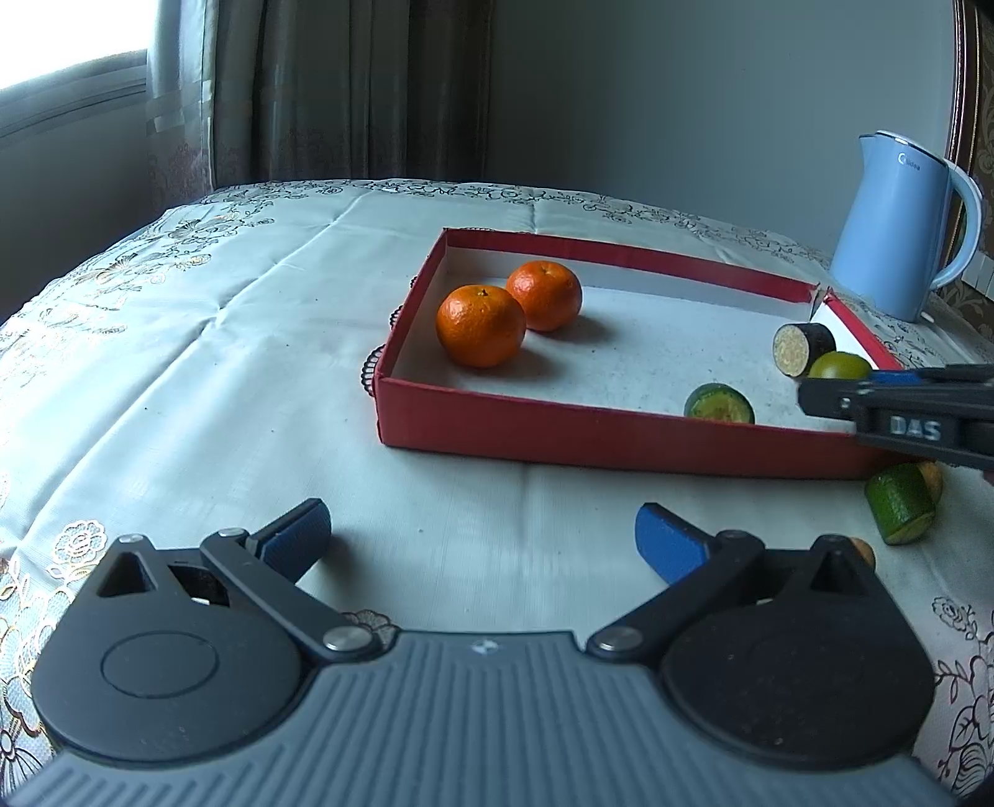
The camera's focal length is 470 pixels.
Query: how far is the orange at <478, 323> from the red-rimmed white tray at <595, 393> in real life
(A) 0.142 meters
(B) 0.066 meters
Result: B
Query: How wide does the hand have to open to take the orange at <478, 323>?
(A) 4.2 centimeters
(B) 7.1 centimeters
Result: A
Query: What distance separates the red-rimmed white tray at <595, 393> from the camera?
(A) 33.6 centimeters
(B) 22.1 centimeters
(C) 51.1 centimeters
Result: B
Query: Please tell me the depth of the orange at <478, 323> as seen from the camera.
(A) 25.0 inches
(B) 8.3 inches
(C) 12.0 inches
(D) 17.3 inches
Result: B
